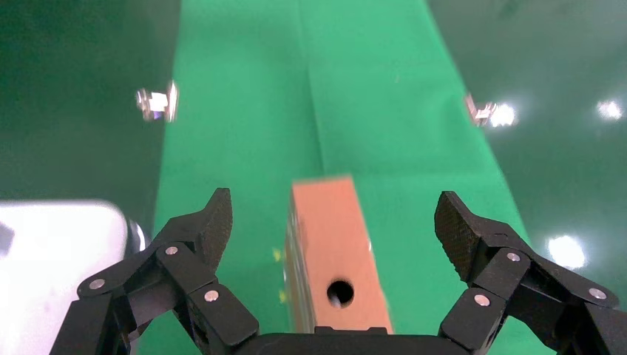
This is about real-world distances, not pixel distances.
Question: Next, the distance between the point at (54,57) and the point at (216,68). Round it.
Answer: 34 centimeters

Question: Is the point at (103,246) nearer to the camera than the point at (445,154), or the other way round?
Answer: the point at (103,246)

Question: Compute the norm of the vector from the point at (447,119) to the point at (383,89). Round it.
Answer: 14 centimeters

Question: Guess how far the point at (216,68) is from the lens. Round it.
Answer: 65 centimeters

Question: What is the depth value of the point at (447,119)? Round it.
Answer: 64 centimeters

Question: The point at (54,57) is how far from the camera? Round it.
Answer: 66 centimeters

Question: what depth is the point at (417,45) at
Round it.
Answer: 73 centimeters

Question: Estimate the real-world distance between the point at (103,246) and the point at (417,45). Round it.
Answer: 72 centimeters

